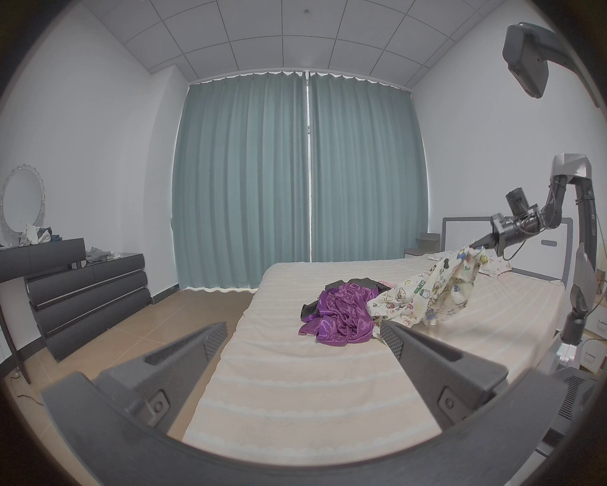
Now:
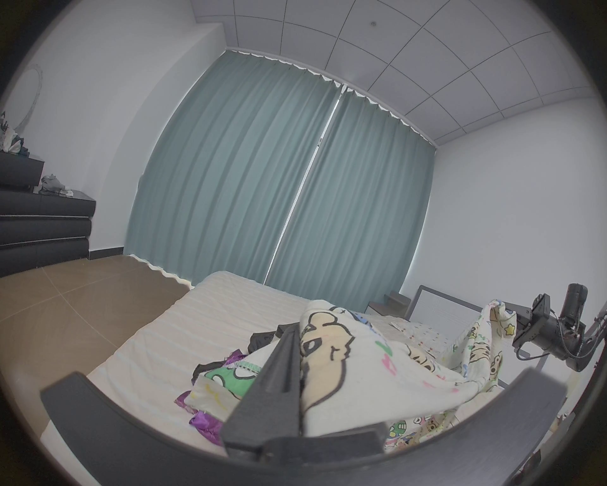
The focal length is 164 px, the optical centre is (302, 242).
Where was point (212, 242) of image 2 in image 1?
[255, 246]
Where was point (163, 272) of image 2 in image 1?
[221, 290]
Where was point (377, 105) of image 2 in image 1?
[341, 77]
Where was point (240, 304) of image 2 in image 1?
[304, 276]
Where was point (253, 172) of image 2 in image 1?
[265, 177]
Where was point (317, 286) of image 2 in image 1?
[355, 250]
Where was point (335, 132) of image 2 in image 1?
[317, 116]
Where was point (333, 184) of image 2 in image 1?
[335, 160]
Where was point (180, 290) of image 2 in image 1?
[243, 296]
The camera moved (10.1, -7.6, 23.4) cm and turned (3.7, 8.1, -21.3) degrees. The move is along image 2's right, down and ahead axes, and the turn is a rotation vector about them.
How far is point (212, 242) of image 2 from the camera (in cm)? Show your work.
In image 1: (255, 246)
Lens distortion: too large to triangulate
Depth by eye: about 146.5 cm
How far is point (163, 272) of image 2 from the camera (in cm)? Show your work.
In image 1: (221, 290)
Lens distortion: too large to triangulate
Depth by eye: about 141.5 cm
